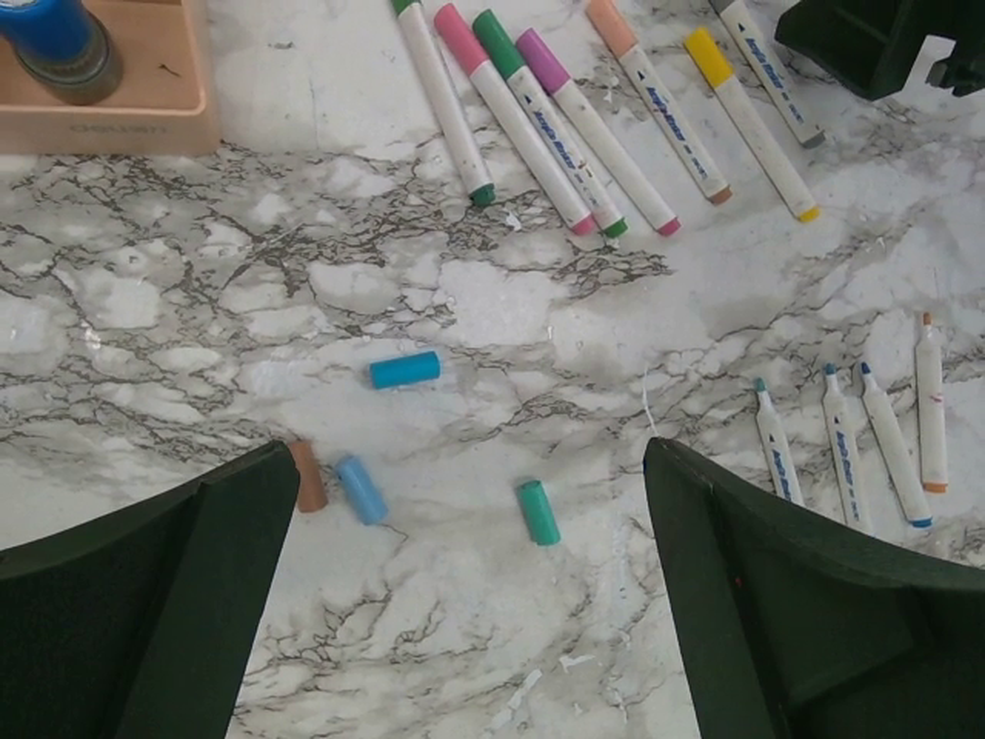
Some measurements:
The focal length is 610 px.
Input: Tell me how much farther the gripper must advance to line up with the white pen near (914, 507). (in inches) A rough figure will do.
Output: 4
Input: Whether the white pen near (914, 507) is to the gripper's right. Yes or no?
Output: yes
